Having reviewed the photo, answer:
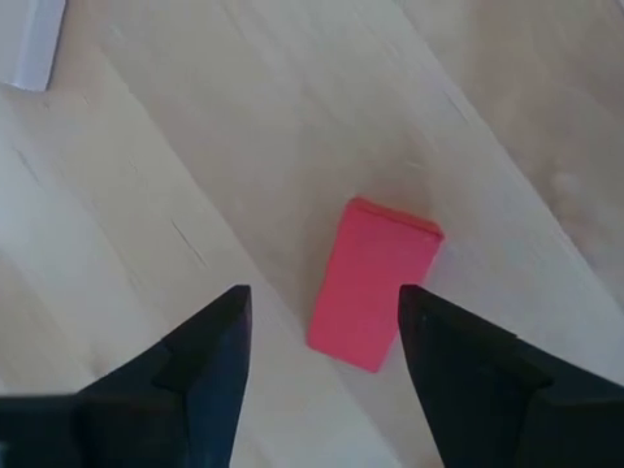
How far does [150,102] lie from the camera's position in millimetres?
162

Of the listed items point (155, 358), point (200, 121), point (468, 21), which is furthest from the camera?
point (200, 121)

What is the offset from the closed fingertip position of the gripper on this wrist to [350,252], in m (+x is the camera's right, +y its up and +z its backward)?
(0.007, 0.012, -0.032)

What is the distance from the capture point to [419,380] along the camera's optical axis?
0.338ft

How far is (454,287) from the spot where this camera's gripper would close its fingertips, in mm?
61

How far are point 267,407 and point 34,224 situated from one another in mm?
130

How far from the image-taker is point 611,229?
0.456ft

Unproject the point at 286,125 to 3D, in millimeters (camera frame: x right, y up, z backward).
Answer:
(-9, 39, -153)

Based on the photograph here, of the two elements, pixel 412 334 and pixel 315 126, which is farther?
pixel 315 126

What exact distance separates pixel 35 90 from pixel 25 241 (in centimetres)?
6.7

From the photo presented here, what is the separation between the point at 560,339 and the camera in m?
0.148

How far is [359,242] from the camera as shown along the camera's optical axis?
13.9 cm

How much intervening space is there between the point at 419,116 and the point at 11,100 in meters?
0.169

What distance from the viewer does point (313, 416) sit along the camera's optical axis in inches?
6.71

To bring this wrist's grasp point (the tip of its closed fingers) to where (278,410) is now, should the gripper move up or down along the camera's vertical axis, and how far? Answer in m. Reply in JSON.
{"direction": "down", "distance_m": 0.054}

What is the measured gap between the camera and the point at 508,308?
5.87 inches

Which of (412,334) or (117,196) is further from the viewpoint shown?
(117,196)

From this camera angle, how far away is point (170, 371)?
61 mm

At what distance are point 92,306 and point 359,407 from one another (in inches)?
4.81

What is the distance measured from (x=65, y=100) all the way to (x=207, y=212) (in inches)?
3.01

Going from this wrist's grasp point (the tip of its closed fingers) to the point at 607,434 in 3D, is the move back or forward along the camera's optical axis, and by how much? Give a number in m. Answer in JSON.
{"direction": "back", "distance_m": 0.059}

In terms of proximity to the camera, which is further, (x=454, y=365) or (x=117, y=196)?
(x=117, y=196)

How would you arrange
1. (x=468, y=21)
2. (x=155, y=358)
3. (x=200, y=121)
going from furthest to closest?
1. (x=200, y=121)
2. (x=468, y=21)
3. (x=155, y=358)

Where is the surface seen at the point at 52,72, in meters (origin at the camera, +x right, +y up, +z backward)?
(-0.107, 0.067, -0.168)

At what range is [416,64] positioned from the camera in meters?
0.142

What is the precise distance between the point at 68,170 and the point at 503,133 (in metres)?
0.170

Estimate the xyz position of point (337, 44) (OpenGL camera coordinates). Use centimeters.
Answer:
(0.9, 6.5, -14.5)
